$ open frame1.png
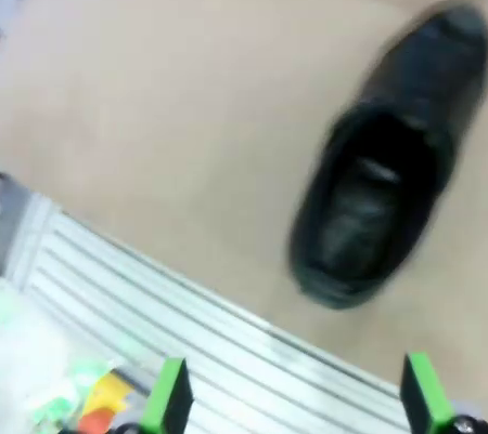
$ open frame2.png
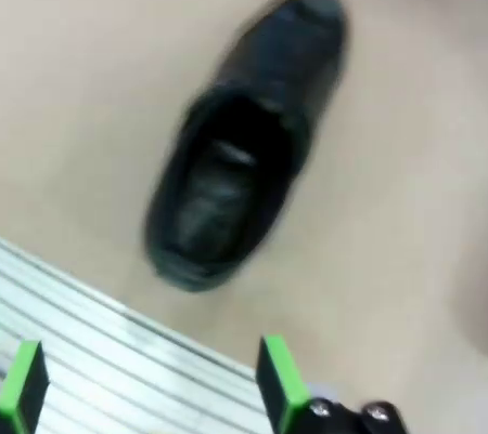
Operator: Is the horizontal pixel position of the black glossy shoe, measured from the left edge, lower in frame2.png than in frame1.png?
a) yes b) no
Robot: a
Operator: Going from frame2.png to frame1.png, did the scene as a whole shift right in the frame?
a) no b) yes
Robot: b
